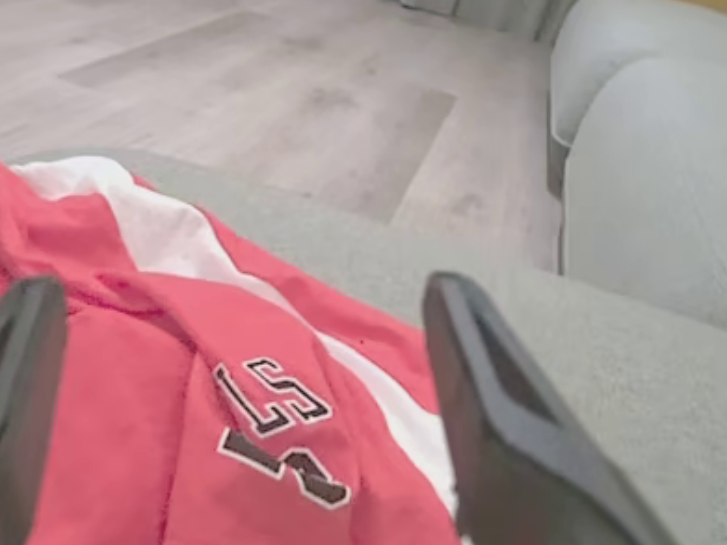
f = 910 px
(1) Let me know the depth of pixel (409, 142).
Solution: Measured from the camera, pixel (409, 142) is 1.95 meters away.
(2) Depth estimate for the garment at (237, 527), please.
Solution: The z-distance from the camera to the garment at (237, 527) is 0.21 meters.
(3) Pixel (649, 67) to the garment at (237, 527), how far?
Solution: From pixel (649, 67) to the garment at (237, 527) it is 1.44 meters.
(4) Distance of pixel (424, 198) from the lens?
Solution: In camera coordinates, pixel (424, 198) has a depth of 1.67 meters.
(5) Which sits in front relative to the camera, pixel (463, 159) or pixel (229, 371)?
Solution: Of pixel (463, 159) and pixel (229, 371), nearest the camera position is pixel (229, 371).
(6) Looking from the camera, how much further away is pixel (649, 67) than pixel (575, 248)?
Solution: Seen from the camera, pixel (649, 67) lies further off than pixel (575, 248) by about 0.30 meters.
